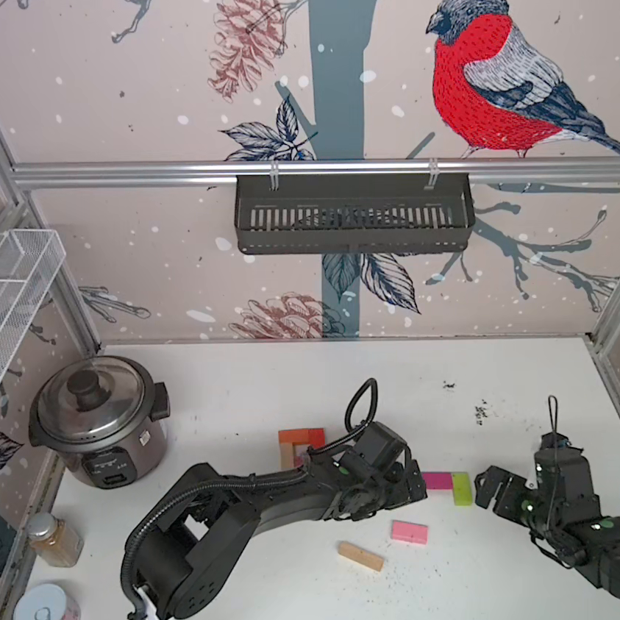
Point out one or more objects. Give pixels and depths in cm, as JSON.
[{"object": "slanted wood block", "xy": [350, 551], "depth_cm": 90.6}, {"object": "glass spice jar", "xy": [52, 537], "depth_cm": 84.3}, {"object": "pink drink can", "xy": [45, 613], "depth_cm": 80.1}]
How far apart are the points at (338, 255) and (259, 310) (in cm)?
22.8
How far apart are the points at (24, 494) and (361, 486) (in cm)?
69.7
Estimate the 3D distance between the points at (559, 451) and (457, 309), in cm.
56.6
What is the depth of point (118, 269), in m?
1.13
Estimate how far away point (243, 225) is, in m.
0.95
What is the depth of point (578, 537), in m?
0.63
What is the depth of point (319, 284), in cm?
117.4
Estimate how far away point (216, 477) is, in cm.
55.0
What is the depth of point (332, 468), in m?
0.72
